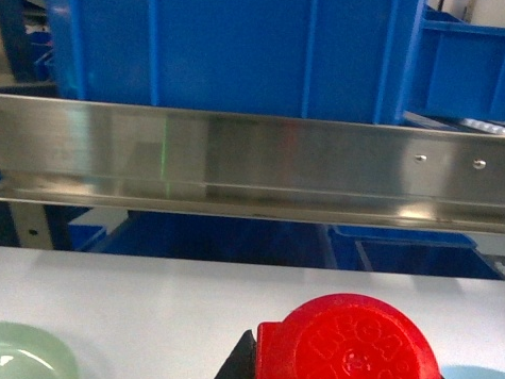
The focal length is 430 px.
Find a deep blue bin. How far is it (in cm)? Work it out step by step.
Pixel: (293, 50)
Edge pixels: (54, 53), (416, 53)
Span in the image = 416 − 54 = 362 px
Physical span ≈ 30.8 cm
Distance from the camera = focal length × physical span / span in the image = 430 × 30.8 / 362 = 36.6 cm
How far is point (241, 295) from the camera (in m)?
0.440
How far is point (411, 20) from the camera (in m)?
0.357
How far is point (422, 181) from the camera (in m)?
0.398
